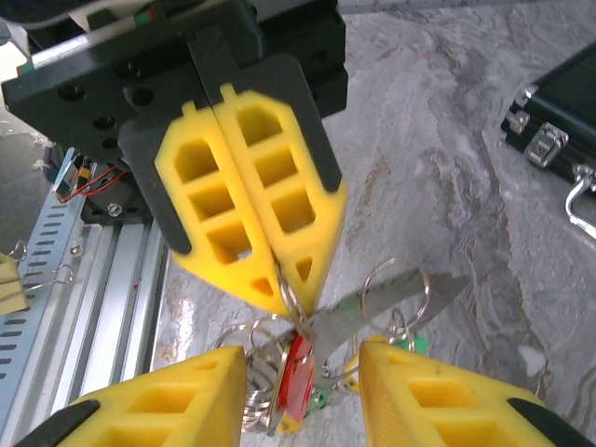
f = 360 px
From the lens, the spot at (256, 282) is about 0.100 m away.
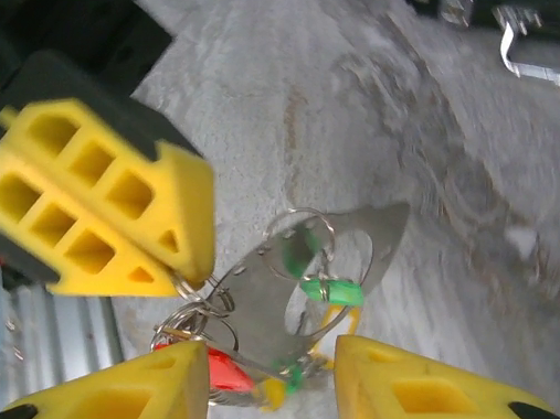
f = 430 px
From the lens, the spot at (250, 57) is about 0.431 m away.
